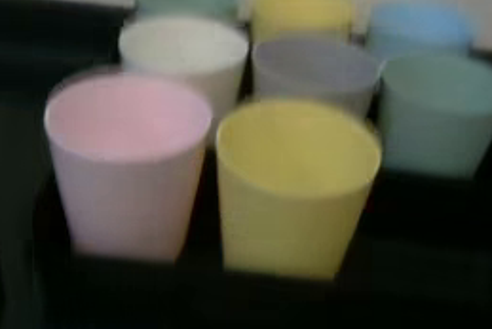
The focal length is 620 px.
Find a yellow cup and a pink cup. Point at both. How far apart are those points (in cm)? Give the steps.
Yellow cup: pixel (299, 151), depth: about 33.7 cm
Pink cup: pixel (126, 120), depth: about 32.8 cm
Offset in the image plane: about 9.4 cm
Depth offset = 33.7 - 32.8 = 0.9 cm
Distance = sqrt(offset in the image plane^2 + depth offset^2) = sqrt(9.4^2 + 0.9^2) = 9.4 cm
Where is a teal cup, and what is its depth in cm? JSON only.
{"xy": [447, 86], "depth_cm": 41.7}
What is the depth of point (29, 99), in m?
0.471
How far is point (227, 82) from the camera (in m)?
0.371
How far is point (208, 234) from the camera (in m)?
0.355
